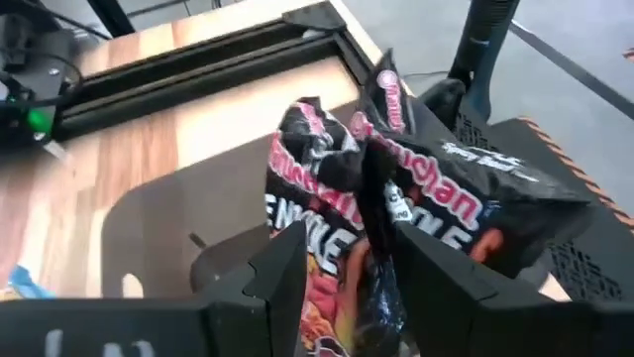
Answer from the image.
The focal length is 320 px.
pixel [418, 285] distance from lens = 8.2 centimeters.
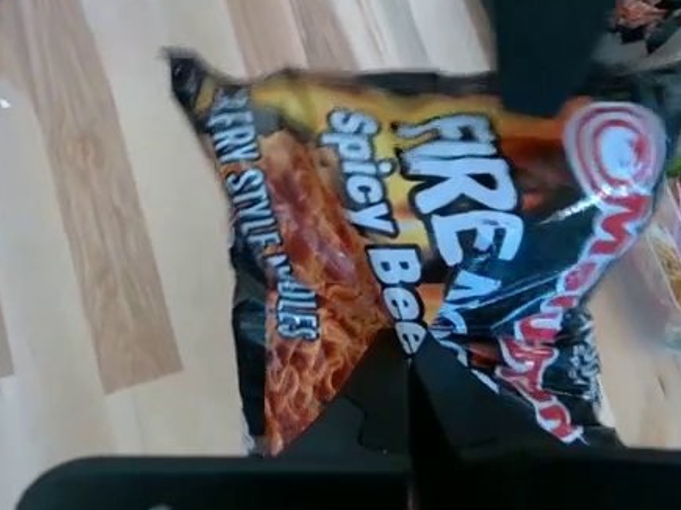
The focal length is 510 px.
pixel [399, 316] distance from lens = 10.4 centimeters.
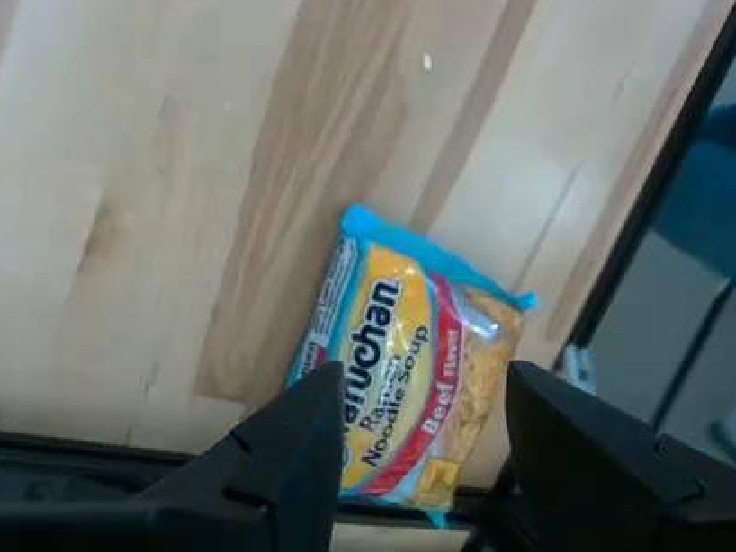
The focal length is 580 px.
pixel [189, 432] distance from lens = 26.7 centimeters.
